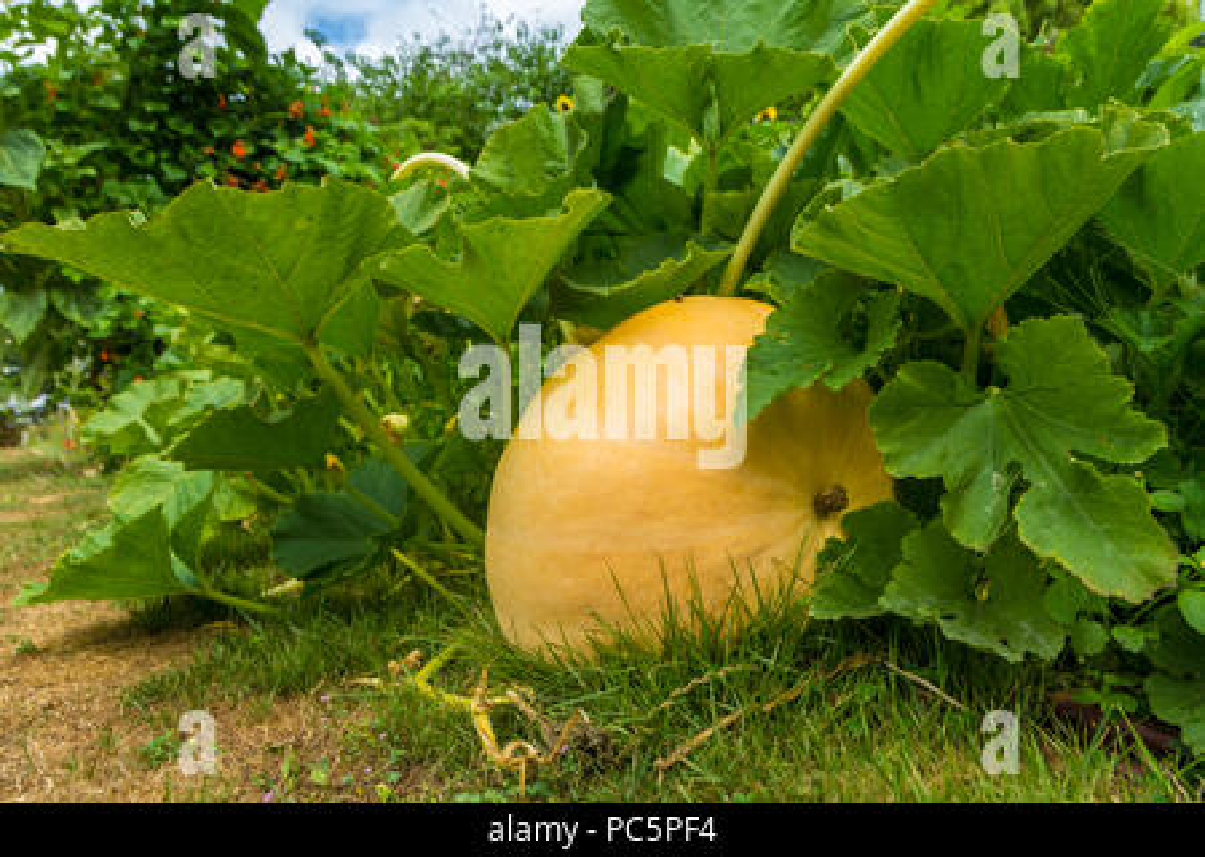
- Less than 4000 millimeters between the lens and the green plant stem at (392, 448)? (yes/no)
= Yes
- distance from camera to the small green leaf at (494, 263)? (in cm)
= 145
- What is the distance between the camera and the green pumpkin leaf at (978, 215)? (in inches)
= 50
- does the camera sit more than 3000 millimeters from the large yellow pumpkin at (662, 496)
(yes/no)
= No
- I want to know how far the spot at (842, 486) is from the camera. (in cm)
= 150
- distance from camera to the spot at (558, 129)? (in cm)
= 162
